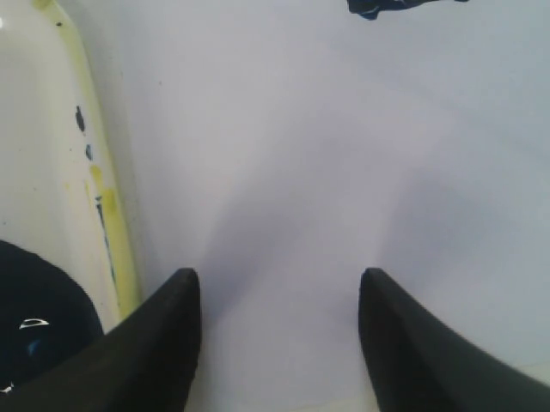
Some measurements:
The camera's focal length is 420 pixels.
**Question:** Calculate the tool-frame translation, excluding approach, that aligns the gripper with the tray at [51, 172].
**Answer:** Shift 7 cm to the left and 3 cm up.

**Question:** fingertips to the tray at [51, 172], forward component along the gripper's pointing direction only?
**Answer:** Approximately 3 cm.

